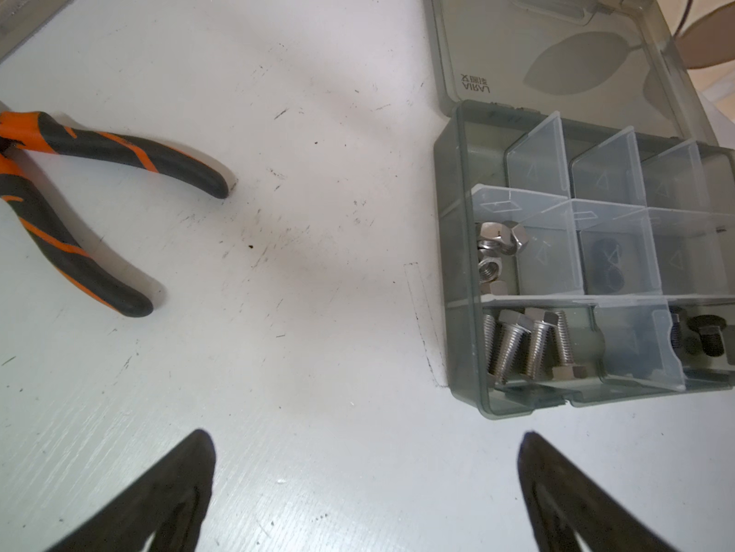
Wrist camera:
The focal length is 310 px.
the case @ (447, 286) distance from fingertips: 152 millimetres
